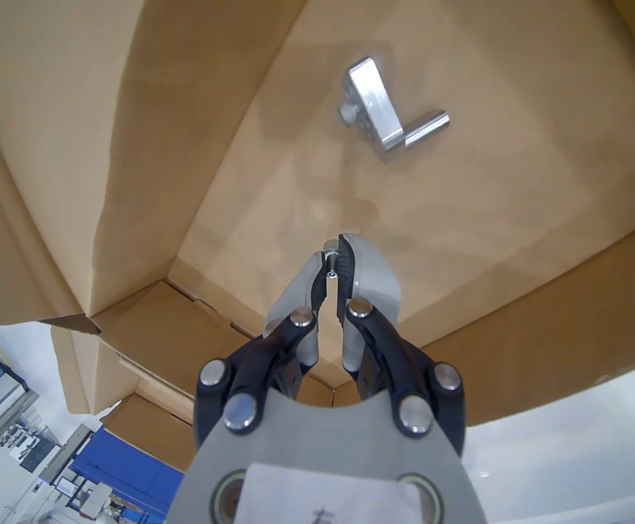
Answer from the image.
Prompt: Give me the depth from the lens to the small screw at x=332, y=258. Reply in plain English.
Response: The camera is 4.9in from the small screw at x=332, y=258.

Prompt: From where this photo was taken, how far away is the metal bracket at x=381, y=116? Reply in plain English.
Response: The camera is 3.8in from the metal bracket at x=381, y=116.

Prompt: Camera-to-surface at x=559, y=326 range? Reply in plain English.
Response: 5.0in, roughly.

